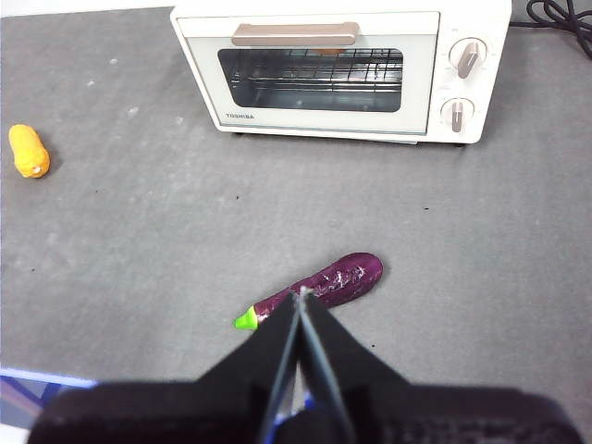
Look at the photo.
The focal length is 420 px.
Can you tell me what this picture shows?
A dark gripper reaches over a grey surface holding a purple eggplant, a small yellow-orange object and a white toaster oven.
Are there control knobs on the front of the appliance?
Yes, there are two.
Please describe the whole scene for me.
A white Toshiba toaster oven with its door closed stands at the back of a grey surface, with some dark cable off to its right. A purple eggplant with a bright green end lies in the middle, and a small yellow-orange object sits at the left. The dark jaws of a gripper reach in from the bottom, and part of something blue and white shows at the lower left.
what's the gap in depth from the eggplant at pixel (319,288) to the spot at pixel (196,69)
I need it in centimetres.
roughly 9.8 centimeters
